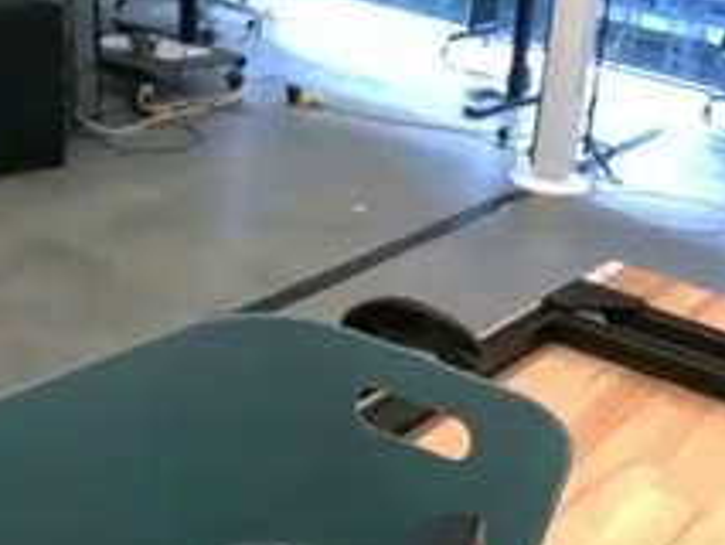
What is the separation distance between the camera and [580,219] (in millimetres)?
3488

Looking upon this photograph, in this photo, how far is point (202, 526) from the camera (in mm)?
521

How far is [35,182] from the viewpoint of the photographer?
3394 mm

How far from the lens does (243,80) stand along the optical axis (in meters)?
4.456

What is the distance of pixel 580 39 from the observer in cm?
357.5

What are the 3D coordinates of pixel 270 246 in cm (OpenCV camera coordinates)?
(-22.0, -6.2, 306.6)

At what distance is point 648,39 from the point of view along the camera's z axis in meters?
4.707

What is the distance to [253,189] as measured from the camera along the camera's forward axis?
3.496 meters

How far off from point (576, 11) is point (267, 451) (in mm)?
3254

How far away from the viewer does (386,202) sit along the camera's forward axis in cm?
347.1

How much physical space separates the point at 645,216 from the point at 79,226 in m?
1.692

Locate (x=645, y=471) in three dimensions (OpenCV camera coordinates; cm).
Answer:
(16.6, 11.7, 62.9)

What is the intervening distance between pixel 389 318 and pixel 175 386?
25.0 cm

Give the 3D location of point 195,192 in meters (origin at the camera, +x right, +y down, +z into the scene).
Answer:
(-0.450, -0.222, 3.419)

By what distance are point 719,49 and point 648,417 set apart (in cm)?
419.4

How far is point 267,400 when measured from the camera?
1.696 feet

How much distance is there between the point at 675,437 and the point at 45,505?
38.1 centimetres
